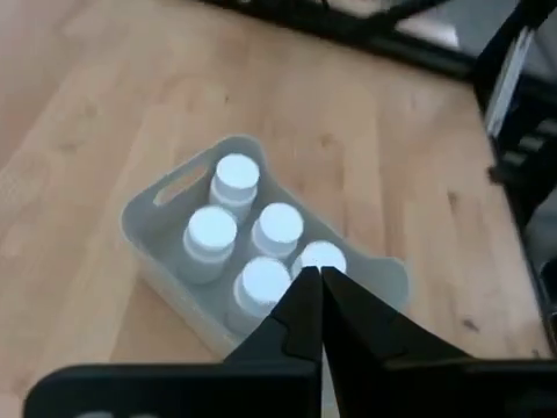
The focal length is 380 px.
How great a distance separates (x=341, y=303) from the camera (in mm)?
80

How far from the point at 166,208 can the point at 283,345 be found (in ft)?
0.869

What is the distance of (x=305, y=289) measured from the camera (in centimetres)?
8.8

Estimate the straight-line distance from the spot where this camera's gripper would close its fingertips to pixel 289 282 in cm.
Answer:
16.3

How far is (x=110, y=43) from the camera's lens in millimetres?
475

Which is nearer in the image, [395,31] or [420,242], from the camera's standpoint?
[420,242]

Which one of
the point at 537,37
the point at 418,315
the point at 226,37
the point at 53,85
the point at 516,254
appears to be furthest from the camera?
the point at 537,37

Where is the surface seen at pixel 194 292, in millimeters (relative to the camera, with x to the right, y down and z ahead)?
(-72, 71, 320)

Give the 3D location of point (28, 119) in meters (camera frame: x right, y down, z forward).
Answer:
(-0.254, -0.091, 0.381)

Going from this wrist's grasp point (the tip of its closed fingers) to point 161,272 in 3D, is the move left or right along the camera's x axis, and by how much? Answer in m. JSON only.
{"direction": "left", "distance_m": 0.088}

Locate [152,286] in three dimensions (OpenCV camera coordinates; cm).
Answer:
(-10.3, 6.3, 30.8)

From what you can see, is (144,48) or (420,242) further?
(144,48)

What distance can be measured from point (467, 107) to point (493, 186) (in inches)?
6.64

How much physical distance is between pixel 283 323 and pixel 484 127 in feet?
2.099

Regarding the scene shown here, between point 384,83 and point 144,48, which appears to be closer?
point 144,48

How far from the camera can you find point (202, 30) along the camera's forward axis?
0.540 metres

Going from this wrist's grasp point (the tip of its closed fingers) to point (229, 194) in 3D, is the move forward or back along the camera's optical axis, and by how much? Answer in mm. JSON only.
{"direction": "forward", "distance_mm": 199}

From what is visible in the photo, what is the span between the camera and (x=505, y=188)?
1.710 feet

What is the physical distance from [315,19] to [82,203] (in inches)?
18.17

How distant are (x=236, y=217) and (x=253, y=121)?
0.178m

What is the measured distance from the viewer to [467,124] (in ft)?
1.922

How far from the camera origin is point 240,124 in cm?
45.5

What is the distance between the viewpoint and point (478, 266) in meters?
0.427

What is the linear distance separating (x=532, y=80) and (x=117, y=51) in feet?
2.342

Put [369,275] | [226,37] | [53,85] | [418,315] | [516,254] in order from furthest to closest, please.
1. [226,37]
2. [516,254]
3. [53,85]
4. [418,315]
5. [369,275]

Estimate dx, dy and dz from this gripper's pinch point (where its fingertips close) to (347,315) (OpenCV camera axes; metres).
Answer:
(0.003, 0.001, -0.035)

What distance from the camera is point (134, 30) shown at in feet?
1.645
